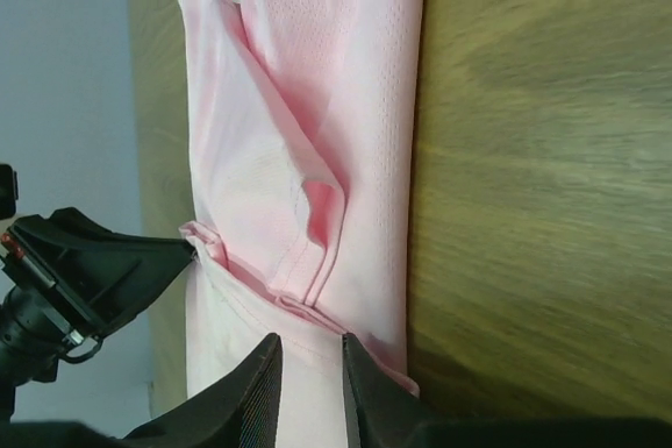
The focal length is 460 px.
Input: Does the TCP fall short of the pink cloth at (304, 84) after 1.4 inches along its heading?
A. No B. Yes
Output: B
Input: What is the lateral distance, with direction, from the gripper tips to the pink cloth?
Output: Left 0.1 inches.
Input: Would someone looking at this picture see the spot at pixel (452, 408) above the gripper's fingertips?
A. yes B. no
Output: B
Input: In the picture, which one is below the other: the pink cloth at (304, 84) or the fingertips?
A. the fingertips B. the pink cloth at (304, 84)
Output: A
